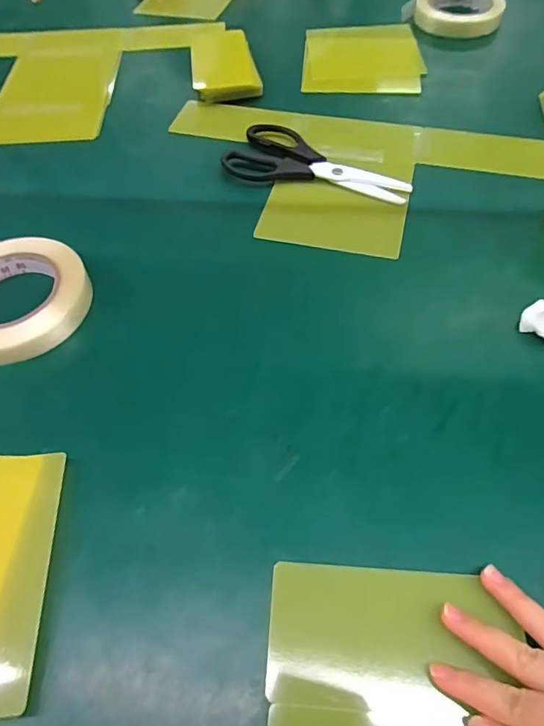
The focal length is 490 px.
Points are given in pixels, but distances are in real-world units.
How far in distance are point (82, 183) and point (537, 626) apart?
520 mm

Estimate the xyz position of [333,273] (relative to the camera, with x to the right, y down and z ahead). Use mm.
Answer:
(54, -78, 423)

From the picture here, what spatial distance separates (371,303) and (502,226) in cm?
15.7

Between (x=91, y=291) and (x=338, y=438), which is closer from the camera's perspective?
(x=338, y=438)

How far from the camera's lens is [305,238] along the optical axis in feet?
1.463

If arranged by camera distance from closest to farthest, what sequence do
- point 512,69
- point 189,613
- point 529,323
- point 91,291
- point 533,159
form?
point 189,613
point 529,323
point 91,291
point 533,159
point 512,69

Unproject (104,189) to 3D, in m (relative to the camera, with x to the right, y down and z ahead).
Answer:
(-0.169, -0.175, 0.494)

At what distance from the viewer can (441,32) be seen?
65.7 centimetres

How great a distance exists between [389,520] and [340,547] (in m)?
0.035

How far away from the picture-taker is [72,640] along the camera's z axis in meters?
0.266

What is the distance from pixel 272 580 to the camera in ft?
0.924

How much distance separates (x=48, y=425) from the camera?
351 millimetres

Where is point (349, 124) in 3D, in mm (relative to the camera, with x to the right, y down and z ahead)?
(85, -264, 540)

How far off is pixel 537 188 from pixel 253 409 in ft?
1.165

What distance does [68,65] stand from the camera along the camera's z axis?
62.3cm

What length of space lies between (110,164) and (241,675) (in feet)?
1.588

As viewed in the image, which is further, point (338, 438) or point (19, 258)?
point (19, 258)

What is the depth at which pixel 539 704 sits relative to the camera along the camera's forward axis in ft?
0.713

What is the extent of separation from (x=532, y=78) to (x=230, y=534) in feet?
2.104

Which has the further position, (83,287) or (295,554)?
(83,287)

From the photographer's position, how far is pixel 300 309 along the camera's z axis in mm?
407

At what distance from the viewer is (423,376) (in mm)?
356

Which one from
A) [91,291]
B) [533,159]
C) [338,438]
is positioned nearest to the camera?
[338,438]
